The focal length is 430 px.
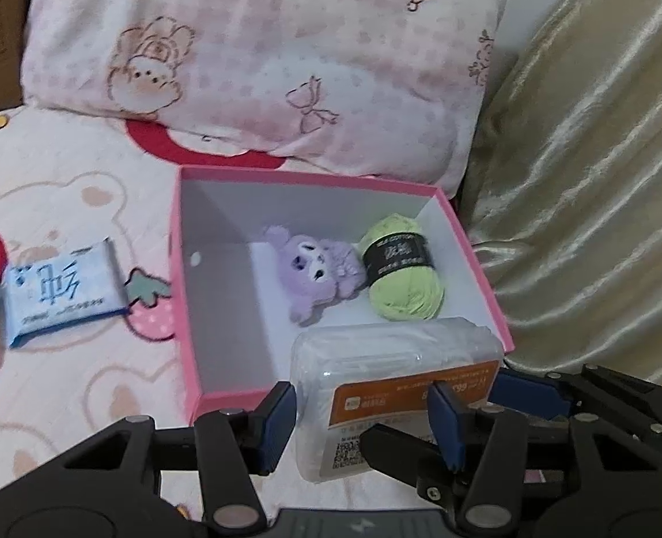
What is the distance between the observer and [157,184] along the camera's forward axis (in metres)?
0.458

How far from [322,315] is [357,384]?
12.32 inches

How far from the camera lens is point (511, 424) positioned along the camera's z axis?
89 mm

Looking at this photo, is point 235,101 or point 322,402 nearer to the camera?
point 322,402

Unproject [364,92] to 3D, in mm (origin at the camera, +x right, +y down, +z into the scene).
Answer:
(39, -223, 511)

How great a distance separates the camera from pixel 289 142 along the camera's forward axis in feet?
1.771

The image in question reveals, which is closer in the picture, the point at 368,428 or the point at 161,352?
the point at 368,428

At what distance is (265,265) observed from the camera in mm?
456

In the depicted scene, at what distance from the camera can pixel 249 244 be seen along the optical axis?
463mm

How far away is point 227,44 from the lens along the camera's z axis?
1.495ft

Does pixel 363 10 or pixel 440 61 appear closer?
pixel 363 10

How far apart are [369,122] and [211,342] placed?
332mm

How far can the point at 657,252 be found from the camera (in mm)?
530

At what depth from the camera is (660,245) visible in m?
0.524

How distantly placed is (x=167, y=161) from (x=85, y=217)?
124 mm

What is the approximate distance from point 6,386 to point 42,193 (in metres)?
0.215

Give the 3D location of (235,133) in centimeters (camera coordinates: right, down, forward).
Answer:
(-12.4, -17.5, 52.9)

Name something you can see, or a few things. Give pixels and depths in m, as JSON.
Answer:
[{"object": "blue tissue pack", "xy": [61, 293], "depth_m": 0.338}, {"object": "orange label", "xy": [395, 391], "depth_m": 0.140}, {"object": "purple plush", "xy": [311, 273], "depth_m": 0.426}, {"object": "pink box", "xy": [309, 181], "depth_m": 0.407}, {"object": "green yarn ball", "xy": [404, 273], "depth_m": 0.428}]
